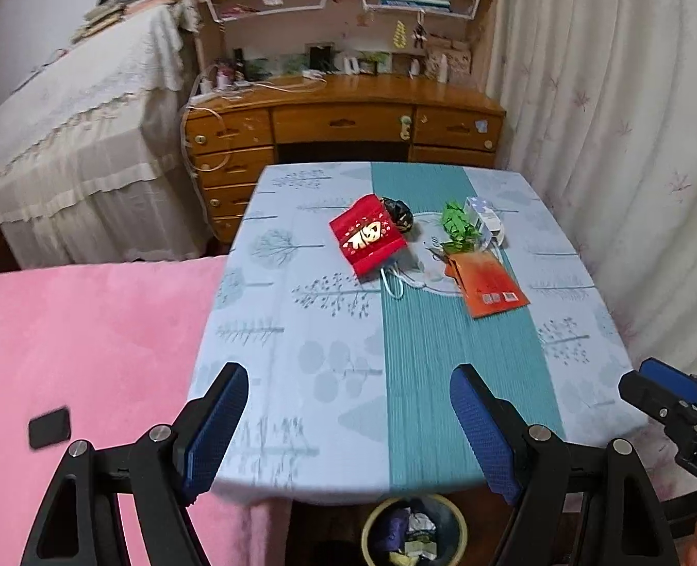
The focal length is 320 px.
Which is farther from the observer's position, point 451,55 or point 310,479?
point 451,55

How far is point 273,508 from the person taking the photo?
0.411 meters

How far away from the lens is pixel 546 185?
808mm

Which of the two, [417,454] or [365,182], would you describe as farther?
[365,182]

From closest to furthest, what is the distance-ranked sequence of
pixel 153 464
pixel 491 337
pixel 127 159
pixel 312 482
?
pixel 153 464 → pixel 312 482 → pixel 491 337 → pixel 127 159

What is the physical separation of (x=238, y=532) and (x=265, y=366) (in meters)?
0.283

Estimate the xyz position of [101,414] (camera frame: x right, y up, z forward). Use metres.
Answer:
(-0.487, -0.258, 0.444)

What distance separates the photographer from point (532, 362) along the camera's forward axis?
380 mm

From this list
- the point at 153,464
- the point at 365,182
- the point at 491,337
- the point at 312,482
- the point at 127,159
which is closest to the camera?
the point at 153,464

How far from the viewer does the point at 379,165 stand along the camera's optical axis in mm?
741

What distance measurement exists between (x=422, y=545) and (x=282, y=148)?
4.511 feet

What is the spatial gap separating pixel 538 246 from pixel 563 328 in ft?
0.636

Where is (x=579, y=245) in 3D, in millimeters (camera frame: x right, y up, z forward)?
(620, 102, 683)

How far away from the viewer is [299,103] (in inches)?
38.74

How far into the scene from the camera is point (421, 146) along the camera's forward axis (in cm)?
108.8

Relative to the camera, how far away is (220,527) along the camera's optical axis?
346 millimetres

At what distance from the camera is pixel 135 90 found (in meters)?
0.871

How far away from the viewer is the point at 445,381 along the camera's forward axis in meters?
0.372

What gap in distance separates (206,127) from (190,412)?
1.236m

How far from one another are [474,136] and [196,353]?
1140mm

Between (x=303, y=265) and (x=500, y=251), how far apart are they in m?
0.351

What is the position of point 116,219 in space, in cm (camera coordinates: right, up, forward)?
(-111.1, 31.0, 119.9)

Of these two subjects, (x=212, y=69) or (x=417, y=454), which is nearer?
(x=417, y=454)
